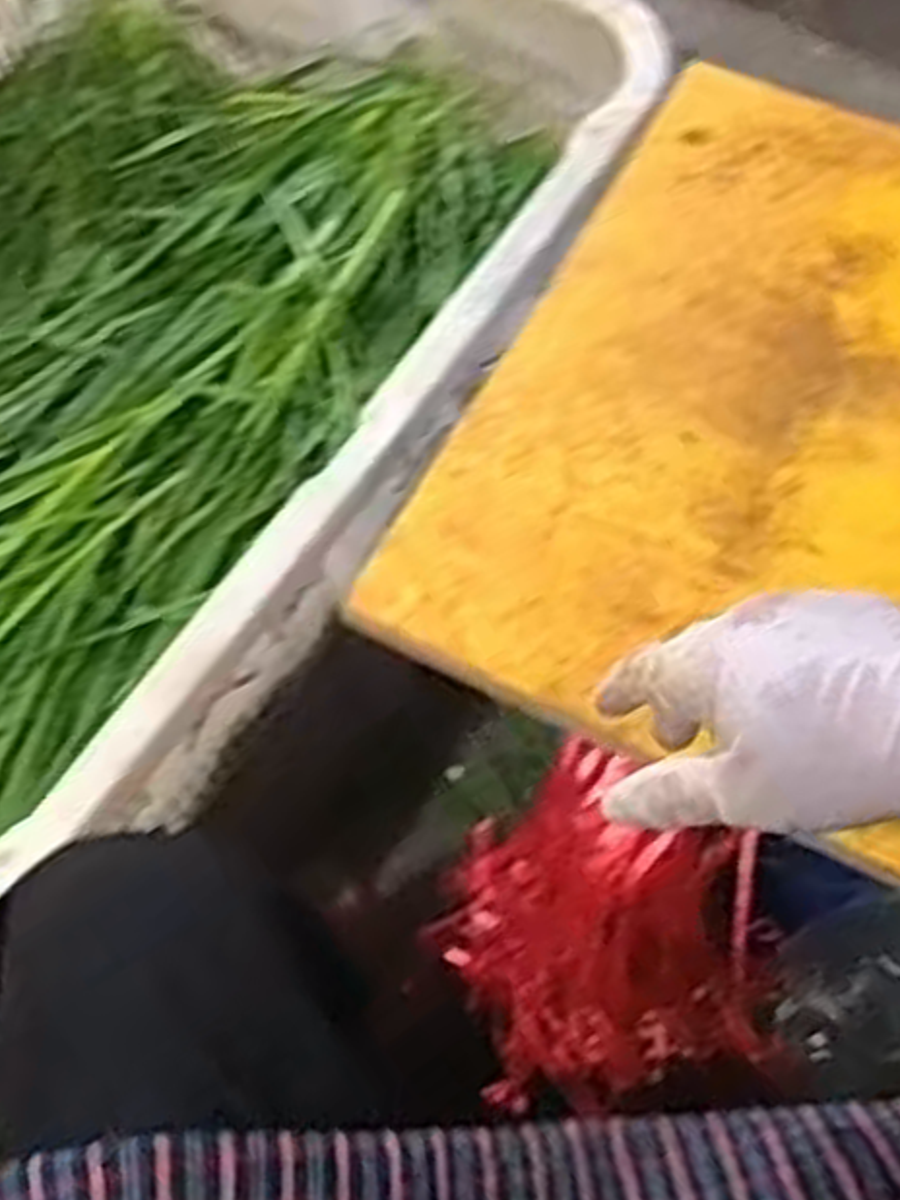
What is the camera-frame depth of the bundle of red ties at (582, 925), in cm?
66.7
